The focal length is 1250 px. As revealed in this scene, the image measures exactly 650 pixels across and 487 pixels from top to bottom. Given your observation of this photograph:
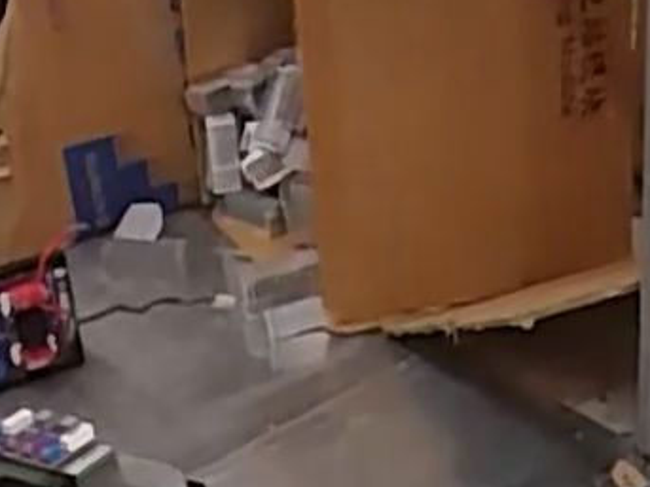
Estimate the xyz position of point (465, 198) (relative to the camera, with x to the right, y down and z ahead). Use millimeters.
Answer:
(150, -49, 1334)

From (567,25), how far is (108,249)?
562 mm

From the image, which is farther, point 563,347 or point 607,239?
point 607,239

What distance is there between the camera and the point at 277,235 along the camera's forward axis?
137.7 centimetres

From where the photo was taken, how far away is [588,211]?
1.27m

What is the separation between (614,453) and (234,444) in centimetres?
31.2

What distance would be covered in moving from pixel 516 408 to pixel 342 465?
0.16 meters

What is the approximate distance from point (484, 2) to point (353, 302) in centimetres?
48.9

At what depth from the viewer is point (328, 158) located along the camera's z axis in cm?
141.5

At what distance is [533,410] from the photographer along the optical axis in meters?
1.05

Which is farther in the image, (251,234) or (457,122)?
(251,234)

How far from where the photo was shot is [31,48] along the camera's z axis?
4.291 ft

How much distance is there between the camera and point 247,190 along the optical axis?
1.42 m

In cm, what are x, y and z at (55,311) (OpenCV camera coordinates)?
(-24.1, 6.1, 111.7)

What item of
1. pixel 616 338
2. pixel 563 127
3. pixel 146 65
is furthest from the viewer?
pixel 146 65

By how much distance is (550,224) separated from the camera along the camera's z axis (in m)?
1.31

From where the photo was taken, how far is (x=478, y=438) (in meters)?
1.03

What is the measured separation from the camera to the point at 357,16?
1219 millimetres

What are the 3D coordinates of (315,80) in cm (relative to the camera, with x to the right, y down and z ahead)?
(-1.0, -17.7, 134.5)

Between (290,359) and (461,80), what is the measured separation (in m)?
0.32

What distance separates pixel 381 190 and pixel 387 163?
39mm

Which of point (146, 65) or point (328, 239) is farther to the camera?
point (328, 239)

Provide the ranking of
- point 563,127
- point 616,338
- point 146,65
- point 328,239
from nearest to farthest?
1. point 616,338
2. point 563,127
3. point 146,65
4. point 328,239
